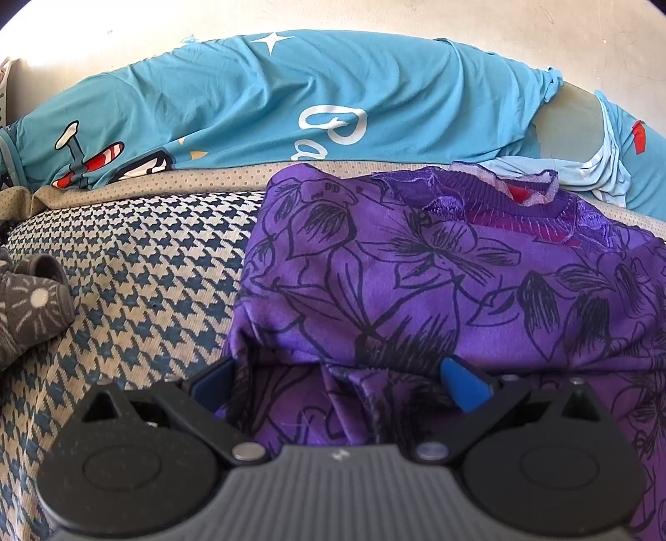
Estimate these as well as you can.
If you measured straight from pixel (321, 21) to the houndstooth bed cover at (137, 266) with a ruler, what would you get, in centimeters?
I get 37 centimeters.
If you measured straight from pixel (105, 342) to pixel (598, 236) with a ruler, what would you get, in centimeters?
I get 45 centimeters.
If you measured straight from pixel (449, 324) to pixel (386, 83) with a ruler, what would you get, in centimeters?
I get 26 centimeters.
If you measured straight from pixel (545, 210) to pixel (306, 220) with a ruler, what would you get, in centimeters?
I get 24 centimeters.
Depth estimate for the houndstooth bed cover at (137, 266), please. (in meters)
That's 0.21 meters.
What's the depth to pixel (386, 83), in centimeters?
Depth: 27 centimeters.
